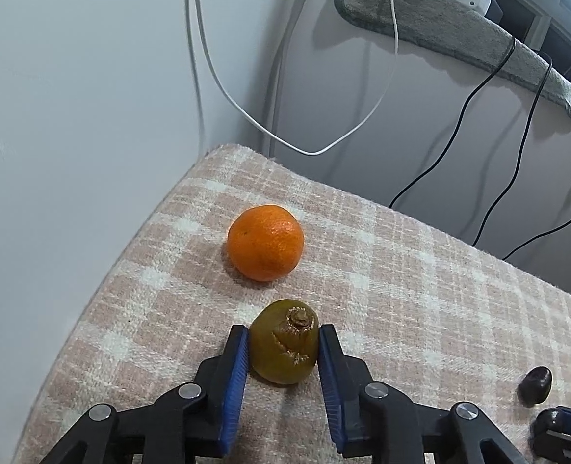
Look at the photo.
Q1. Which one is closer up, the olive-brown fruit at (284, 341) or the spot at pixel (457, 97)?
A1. The nearer one is the olive-brown fruit at (284, 341).

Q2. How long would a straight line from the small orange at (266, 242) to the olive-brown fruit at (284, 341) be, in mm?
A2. That's roughly 45mm.

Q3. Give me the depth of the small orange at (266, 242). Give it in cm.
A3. Around 13.4cm.

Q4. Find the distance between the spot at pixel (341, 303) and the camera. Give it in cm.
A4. I'd say 15.3cm.

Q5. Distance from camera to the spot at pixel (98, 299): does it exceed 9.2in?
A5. No.

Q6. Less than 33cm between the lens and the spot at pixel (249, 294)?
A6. Yes.

